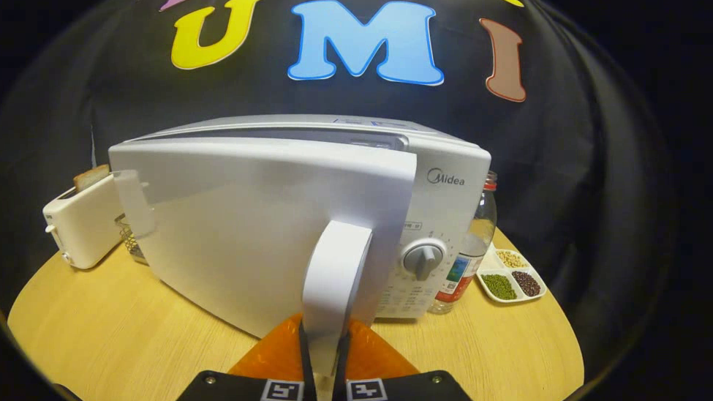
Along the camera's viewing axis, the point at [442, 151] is 17.2 cm out.
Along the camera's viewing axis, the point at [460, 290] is 27.1 cm out.
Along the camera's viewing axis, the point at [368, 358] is 8.3 cm out.
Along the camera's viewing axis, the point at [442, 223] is 19.8 cm out.
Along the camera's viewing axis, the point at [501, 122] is 50.5 cm out.
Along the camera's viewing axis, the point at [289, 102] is 51.2 cm out.
